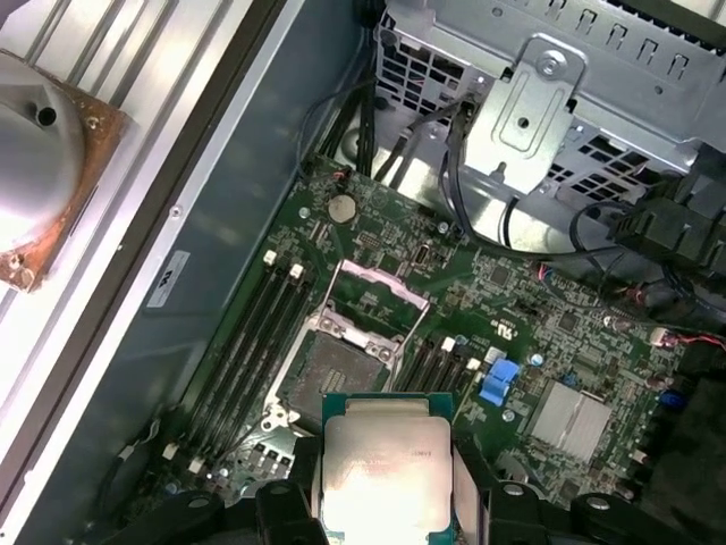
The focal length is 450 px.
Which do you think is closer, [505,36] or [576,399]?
[505,36]

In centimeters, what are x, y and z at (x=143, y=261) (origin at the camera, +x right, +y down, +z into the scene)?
(-8.4, -0.6, 17.3)

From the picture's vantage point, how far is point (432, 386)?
1.024 ft

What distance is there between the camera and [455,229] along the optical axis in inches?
12.52

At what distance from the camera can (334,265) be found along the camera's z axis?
1.061 ft

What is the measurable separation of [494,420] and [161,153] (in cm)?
32.0

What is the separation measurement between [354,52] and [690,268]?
0.849 ft

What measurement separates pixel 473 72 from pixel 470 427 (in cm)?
23.1

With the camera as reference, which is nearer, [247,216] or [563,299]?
[247,216]

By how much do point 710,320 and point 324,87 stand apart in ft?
0.998

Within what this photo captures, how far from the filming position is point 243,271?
0.319 metres

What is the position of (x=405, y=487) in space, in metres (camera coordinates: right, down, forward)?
(0.015, 0.069, 0.148)

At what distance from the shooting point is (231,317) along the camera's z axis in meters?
0.320

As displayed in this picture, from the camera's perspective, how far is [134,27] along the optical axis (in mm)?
360

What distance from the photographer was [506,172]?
0.805 ft

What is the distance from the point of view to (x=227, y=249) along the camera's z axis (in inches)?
10.59

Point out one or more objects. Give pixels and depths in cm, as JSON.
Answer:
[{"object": "cpu cover", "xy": [379, 299], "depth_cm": 32.2}]

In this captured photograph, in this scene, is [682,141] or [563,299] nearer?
[682,141]
